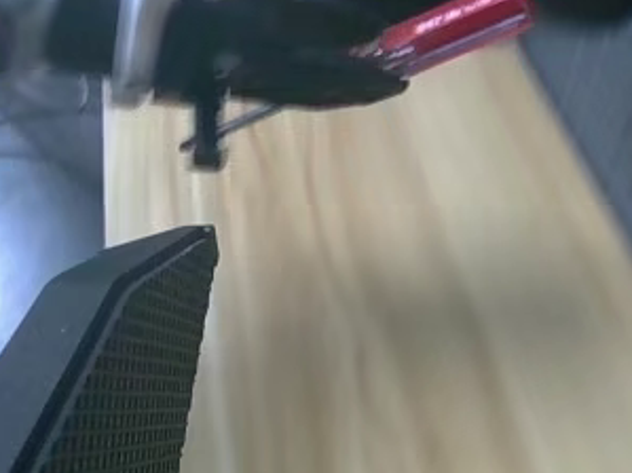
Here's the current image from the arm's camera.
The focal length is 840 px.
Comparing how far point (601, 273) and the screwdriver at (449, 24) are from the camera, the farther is point (601, 273).
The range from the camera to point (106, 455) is 7.4 centimetres.
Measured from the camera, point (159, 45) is 28.9 centimetres away.
